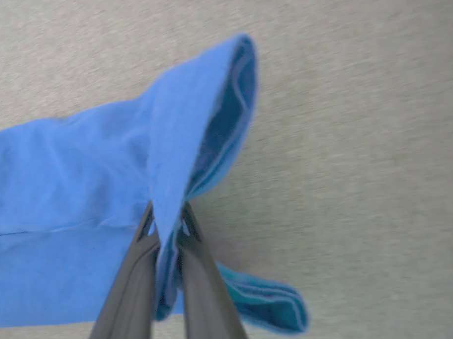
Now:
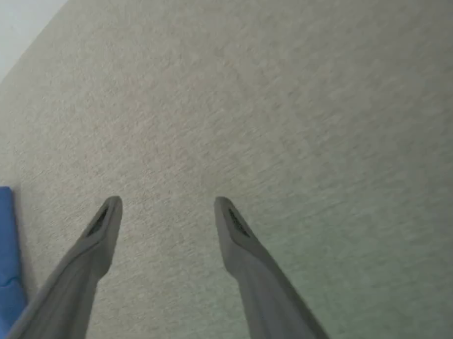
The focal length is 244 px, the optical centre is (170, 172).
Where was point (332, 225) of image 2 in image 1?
[258, 244]
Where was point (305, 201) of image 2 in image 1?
[244, 221]
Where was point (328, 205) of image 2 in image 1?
[260, 229]
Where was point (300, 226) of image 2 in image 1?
[236, 240]
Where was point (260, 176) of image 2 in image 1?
[216, 192]
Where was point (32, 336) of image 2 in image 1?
on the gripper
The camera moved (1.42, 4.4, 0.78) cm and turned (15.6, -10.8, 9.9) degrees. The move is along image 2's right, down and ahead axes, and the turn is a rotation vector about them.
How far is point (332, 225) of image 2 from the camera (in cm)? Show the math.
Same point in image 1: (258, 244)
Lens distortion: small
Without the rotation = (258, 244) rotated by (-15.6, 10.8, -9.9) degrees = (352, 311)
Parallax in y = 311 - 225 = 86 px
Pixels from centre = 311 - 172 = 139 px
Depth = (focal length * move down - pixels from centre * move ahead) / parallax = (244 * 4.4 - 139 * 0.78) / 86 = (1073.6 - 108.42) / 86 = 965.18 / 86 = 11.2 cm
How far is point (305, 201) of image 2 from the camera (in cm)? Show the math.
Same point in image 1: (244, 221)
Lens distortion: small
Without the rotation = (244, 221) rotated by (-15.6, 10.8, -9.9) degrees = (324, 283)
Parallax in y = 283 - 201 = 82 px
Pixels from centre = 283 - 172 = 111 px
Depth = (focal length * move down - pixels from centre * move ahead) / parallax = (244 * 4.4 - 111 * 0.78) / 82 = (1073.6 - 86.58) / 82 = 987.02 / 82 = 12.0 cm
